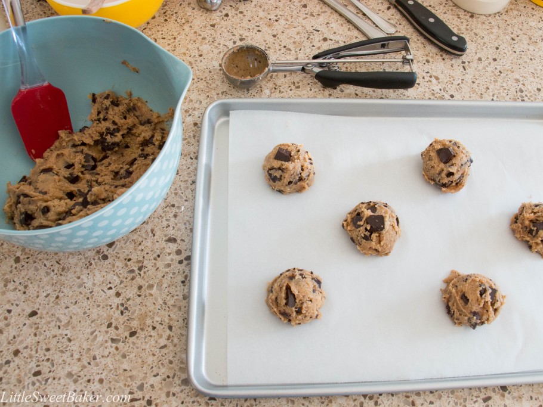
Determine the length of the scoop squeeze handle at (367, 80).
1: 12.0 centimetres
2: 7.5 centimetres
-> 1
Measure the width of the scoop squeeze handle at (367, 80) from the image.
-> 1.7 centimetres
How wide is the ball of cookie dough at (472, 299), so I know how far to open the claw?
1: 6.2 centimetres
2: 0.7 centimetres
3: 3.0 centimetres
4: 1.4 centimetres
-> 1
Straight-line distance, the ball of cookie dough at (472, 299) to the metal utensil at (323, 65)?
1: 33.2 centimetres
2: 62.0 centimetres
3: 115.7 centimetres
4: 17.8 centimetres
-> 1
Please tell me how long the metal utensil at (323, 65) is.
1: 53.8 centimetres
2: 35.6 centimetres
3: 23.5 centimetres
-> 3
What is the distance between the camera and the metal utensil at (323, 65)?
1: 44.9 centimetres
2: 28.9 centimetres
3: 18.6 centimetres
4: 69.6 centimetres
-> 4
